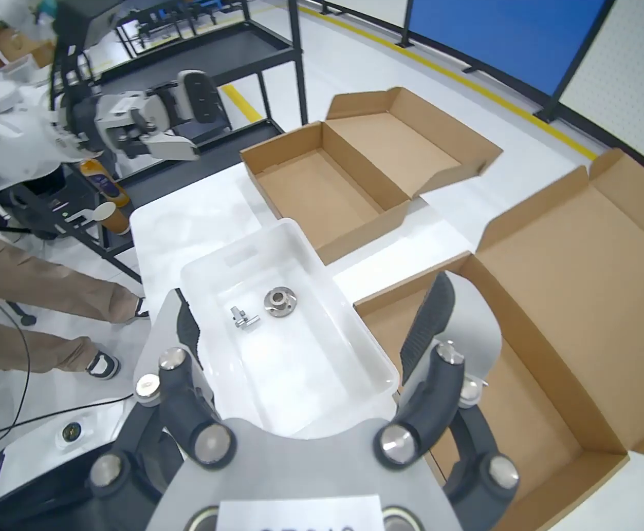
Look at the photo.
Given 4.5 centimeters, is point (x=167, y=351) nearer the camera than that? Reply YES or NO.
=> NO.
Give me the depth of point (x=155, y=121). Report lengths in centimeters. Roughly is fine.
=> Approximately 27 centimeters.
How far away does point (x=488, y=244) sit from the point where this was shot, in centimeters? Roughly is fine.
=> Approximately 38 centimeters.
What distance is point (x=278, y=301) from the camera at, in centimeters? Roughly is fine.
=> Approximately 43 centimeters.
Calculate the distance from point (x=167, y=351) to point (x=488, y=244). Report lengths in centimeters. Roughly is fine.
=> Approximately 43 centimeters.
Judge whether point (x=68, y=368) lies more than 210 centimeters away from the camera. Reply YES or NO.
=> NO.
